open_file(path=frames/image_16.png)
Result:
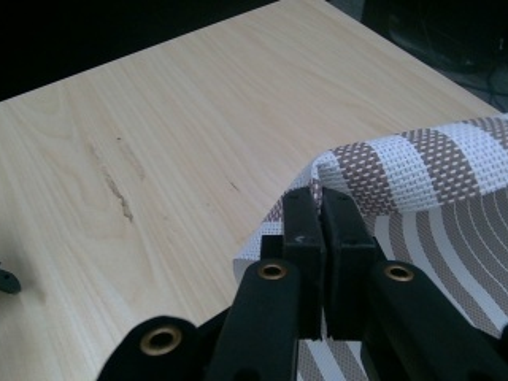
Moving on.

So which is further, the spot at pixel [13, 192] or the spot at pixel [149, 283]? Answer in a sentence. The spot at pixel [13, 192] is the farther one.
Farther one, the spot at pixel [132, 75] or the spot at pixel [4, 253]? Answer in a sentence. The spot at pixel [132, 75] sits farther back.
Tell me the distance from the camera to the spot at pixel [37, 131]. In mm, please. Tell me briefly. 336 mm.
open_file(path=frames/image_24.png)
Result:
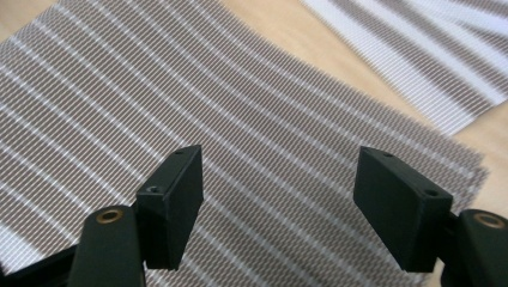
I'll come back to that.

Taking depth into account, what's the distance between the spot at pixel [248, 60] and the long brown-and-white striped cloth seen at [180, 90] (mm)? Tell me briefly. About 43 mm apart.
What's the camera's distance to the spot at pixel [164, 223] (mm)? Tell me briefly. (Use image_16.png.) Roughly 269 mm from the viewpoint.
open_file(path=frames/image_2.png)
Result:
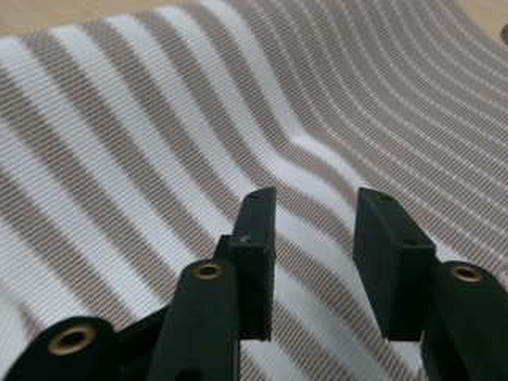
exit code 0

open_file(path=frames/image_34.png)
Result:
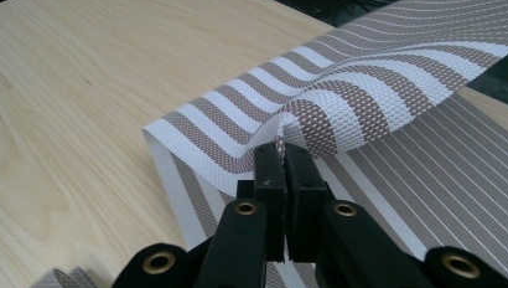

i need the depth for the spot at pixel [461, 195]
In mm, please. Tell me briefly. Somewhere near 220 mm.
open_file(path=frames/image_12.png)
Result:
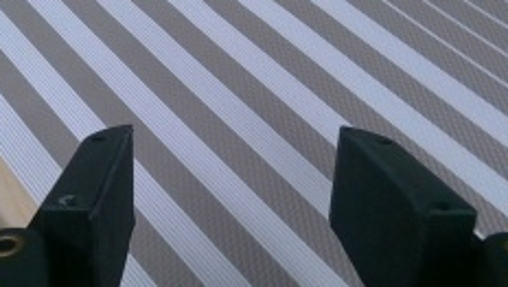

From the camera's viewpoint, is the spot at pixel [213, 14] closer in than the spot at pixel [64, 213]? no
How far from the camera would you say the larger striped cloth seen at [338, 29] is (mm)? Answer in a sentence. I'd estimate 206 mm.
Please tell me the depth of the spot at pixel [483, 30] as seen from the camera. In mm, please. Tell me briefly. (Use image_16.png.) Depth: 1339 mm.
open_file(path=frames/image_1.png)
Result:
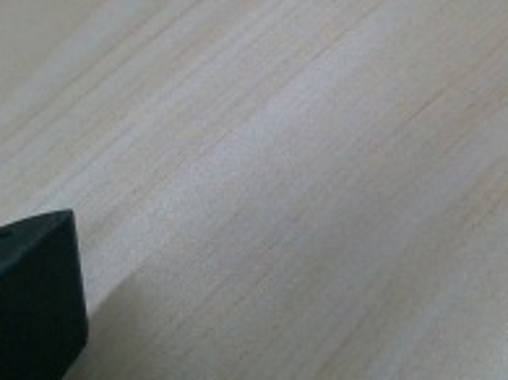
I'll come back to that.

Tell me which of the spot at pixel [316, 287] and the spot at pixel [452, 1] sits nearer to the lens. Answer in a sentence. The spot at pixel [316, 287] sits closer.
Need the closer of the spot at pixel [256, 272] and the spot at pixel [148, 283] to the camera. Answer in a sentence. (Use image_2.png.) I'd say the spot at pixel [256, 272].
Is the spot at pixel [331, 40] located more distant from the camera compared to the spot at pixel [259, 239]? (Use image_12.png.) yes
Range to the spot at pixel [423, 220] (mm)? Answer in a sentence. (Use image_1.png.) Its depth is about 106 mm.
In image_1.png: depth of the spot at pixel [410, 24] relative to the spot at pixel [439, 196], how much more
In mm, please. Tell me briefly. Around 20 mm deeper.
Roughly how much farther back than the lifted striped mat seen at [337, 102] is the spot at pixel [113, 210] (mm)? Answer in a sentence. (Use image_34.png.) The spot at pixel [113, 210] sits 75 mm further back.
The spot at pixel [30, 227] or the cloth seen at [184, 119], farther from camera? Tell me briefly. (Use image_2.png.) Probably the cloth seen at [184, 119].
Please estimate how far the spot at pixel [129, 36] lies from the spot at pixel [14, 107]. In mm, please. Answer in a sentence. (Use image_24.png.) The distance is about 81 mm.
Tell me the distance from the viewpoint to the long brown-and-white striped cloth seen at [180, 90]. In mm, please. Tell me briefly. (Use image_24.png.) Depth: 148 mm.
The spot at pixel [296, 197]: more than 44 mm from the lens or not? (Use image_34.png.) yes
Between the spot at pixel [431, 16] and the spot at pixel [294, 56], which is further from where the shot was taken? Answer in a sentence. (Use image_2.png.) The more distant is the spot at pixel [431, 16].
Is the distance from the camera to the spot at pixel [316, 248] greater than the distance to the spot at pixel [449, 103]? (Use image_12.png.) no
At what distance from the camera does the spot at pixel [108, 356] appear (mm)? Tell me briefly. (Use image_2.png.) 60 mm, roughly.
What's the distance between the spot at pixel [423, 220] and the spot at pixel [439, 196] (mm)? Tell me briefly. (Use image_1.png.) Roughly 6 mm in a straight line.
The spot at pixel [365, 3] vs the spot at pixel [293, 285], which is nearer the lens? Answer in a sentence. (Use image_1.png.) It's the spot at pixel [293, 285].
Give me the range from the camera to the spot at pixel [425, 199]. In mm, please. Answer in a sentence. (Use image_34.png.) The camera is 217 mm from the spot at pixel [425, 199].
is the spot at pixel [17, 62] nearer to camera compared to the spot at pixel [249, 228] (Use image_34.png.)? no
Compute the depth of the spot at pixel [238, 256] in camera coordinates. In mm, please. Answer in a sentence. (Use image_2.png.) It's roughly 77 mm from the lens.
